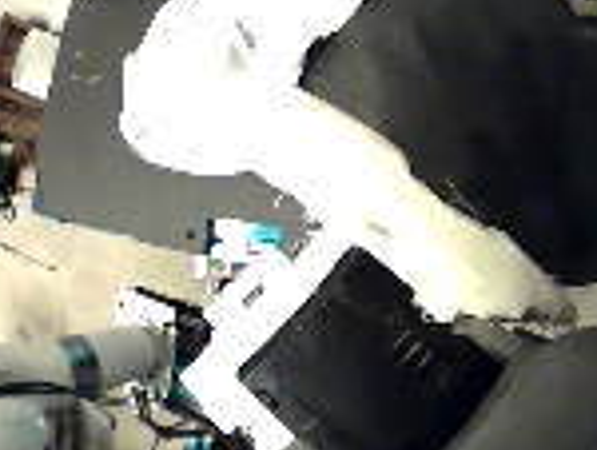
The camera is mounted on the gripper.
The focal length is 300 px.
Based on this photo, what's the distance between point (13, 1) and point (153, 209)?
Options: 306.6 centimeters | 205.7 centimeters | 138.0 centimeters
138.0 centimeters
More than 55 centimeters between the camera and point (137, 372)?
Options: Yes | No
No
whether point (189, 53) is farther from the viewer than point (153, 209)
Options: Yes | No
No
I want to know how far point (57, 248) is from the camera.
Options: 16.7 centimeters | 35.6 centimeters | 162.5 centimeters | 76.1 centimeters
162.5 centimeters
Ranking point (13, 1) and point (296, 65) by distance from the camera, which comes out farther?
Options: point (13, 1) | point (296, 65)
point (13, 1)
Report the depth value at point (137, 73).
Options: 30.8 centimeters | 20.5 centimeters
30.8 centimeters
